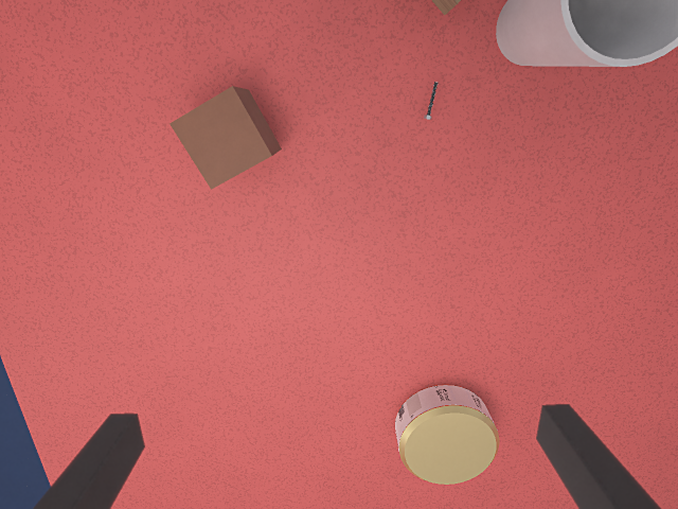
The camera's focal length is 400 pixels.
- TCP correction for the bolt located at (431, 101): 2.6 inches to the right and 3.5 inches up
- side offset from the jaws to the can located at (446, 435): 3.6 inches to the right
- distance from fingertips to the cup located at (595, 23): 10.5 inches
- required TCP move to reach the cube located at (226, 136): 2.7 inches to the left, 2.7 inches up and 6.6 inches forward
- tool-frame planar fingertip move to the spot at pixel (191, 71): 3.9 inches to the left and 4.2 inches up
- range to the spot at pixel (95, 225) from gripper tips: 11.1 inches
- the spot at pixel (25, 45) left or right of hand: left
